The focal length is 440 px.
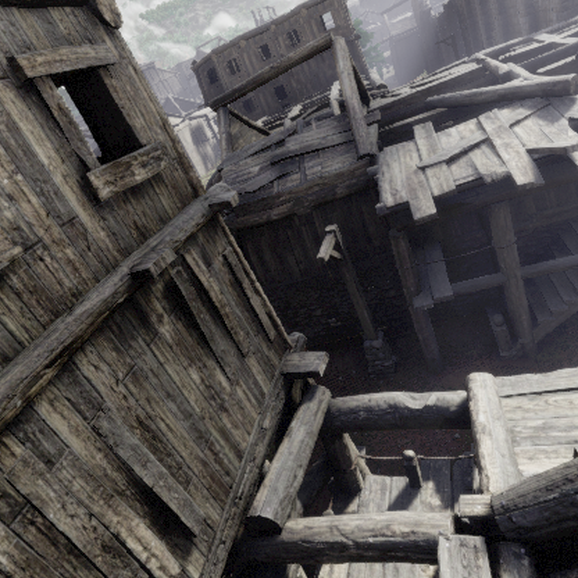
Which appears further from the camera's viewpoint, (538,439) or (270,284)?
(270,284)

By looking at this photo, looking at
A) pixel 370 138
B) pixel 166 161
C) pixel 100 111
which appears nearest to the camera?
pixel 100 111

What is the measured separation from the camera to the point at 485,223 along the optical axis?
1227cm

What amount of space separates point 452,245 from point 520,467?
358 inches

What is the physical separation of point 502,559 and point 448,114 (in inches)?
494

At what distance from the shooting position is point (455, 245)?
1281 centimetres

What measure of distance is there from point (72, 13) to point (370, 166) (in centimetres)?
886

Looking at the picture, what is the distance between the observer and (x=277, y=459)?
544 cm

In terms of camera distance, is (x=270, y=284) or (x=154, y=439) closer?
(x=154, y=439)

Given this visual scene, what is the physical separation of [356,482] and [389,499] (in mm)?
629

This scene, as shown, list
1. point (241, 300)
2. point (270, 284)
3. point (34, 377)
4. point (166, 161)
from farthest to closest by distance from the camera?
point (270, 284) > point (241, 300) > point (166, 161) > point (34, 377)

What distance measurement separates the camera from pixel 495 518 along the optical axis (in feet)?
12.6

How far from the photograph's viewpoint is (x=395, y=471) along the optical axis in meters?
10.5

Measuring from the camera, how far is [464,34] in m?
37.0

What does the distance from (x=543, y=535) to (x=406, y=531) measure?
44.2 inches

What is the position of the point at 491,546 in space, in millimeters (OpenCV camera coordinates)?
(1674, 2127, 3874)

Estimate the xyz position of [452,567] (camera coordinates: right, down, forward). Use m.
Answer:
(1.33, 2.26, 3.80)

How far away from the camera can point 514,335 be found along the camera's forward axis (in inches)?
491

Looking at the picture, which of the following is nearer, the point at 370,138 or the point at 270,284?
the point at 370,138

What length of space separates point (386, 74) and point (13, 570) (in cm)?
6819

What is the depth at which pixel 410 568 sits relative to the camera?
6.98m

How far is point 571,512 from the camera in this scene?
3.45 m

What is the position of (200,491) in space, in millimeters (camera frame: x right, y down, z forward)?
(-924, 2084, 4721)
